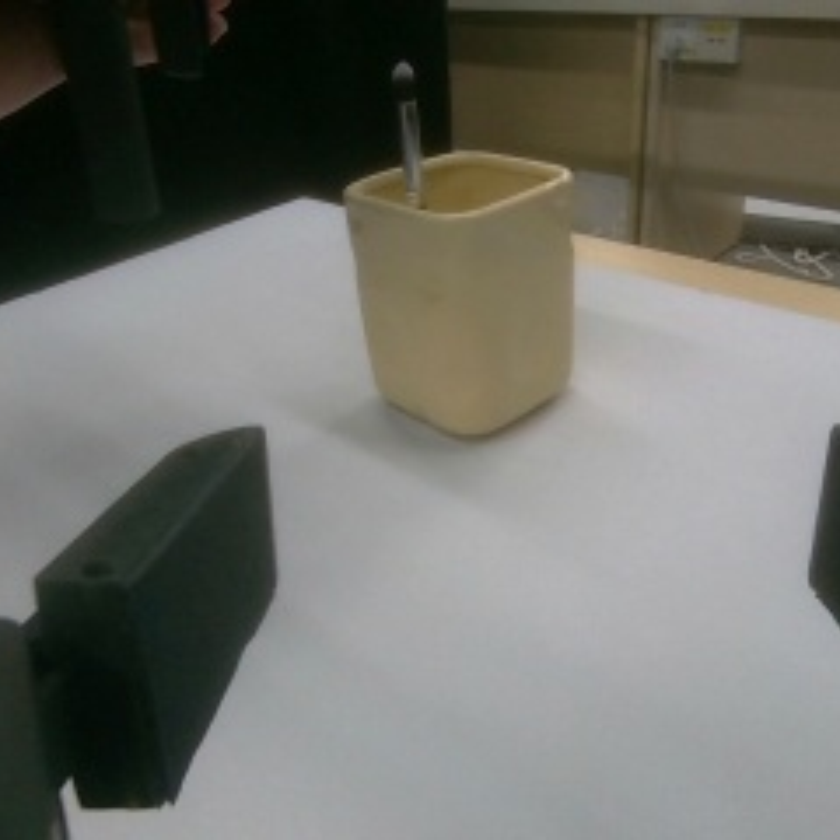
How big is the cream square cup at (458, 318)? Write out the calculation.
Physical size: about 13.7 cm
Edge pixels: (458, 152), (458, 432)
Size in the image = 432 - 152 = 280 px
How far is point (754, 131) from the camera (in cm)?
159.4
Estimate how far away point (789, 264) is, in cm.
213.0
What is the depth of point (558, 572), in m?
0.283
